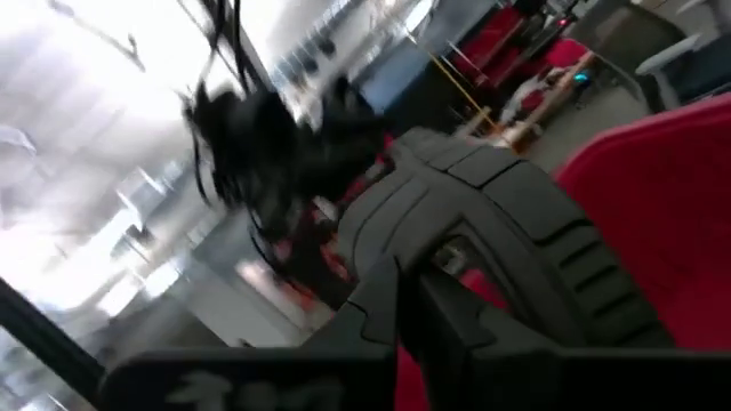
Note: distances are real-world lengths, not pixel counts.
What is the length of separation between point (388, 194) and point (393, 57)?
533.1 centimetres

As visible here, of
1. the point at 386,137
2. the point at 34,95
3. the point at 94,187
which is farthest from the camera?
the point at 94,187

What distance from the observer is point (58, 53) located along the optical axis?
224.8cm

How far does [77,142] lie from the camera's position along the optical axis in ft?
9.320

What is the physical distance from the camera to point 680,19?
1940 millimetres

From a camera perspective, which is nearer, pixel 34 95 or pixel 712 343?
pixel 712 343

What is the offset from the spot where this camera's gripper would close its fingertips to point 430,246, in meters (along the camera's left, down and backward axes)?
(-0.007, -0.008, 0.004)

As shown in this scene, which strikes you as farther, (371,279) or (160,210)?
(160,210)

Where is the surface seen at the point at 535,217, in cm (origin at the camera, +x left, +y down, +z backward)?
(-4.5, 0.3, -9.9)

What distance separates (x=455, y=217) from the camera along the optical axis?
0.353ft

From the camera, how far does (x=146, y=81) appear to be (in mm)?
2957

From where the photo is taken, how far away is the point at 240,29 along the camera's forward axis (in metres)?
2.046

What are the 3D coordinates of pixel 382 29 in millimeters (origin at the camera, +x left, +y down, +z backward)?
(-208, -2448, -5067)

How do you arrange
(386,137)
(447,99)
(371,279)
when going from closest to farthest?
(371,279) → (386,137) → (447,99)

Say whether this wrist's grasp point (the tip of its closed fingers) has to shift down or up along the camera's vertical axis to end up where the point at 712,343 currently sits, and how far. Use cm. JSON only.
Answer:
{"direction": "down", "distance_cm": 11.6}

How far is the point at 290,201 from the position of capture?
32.5 cm

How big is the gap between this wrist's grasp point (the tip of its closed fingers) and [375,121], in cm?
24.7

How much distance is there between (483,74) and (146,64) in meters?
3.704

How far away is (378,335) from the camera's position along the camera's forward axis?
0.202 feet

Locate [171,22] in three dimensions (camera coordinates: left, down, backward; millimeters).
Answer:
(1448, -1378, -2733)

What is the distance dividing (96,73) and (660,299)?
10.638ft

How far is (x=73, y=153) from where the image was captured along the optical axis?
2893 millimetres

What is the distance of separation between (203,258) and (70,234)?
1706mm

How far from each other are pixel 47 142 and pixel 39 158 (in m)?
0.139

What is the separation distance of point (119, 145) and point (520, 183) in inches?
152.87

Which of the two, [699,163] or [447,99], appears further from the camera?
[447,99]

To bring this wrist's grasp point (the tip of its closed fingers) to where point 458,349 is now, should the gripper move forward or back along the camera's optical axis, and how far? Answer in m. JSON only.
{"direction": "back", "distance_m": 0.048}
